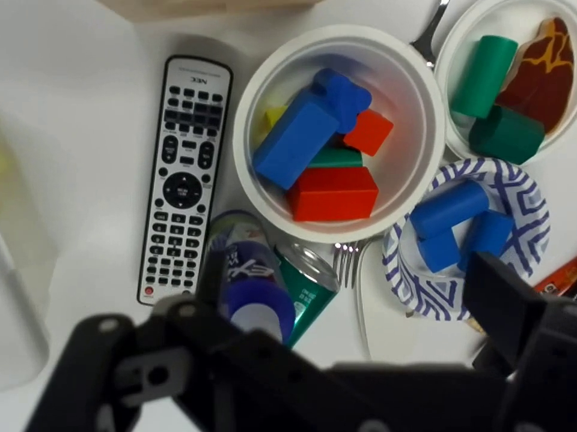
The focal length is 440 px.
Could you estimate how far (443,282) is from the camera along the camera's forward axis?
44.3 cm

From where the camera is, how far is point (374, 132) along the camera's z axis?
1.145ft

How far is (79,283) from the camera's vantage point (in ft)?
1.206

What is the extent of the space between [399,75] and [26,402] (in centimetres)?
42.8

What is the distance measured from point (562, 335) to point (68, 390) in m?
0.105

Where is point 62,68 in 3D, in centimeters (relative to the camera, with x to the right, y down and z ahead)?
(-16.6, -10.8, 31.5)

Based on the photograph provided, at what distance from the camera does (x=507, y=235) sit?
0.416 meters

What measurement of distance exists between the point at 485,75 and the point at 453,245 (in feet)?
0.490

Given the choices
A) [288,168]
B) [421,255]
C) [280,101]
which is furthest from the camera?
[421,255]

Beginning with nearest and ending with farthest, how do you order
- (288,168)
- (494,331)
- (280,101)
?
1. (494,331)
2. (288,168)
3. (280,101)

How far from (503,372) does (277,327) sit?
1.099ft

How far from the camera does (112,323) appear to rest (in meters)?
0.105

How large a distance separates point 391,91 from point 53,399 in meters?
0.316

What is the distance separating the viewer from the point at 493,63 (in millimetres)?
357

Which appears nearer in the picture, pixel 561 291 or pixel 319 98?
pixel 319 98

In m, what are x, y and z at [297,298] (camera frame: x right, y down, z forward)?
(0.007, 0.068, 0.362)

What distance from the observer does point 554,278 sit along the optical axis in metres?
0.468

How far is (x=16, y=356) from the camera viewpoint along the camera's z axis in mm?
242

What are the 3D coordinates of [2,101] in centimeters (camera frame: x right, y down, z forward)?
(-21.1, -8.5, 31.4)

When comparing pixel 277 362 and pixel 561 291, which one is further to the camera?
pixel 561 291

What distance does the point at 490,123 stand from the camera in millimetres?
372

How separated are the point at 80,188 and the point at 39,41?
0.110 metres

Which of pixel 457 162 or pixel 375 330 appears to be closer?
pixel 457 162
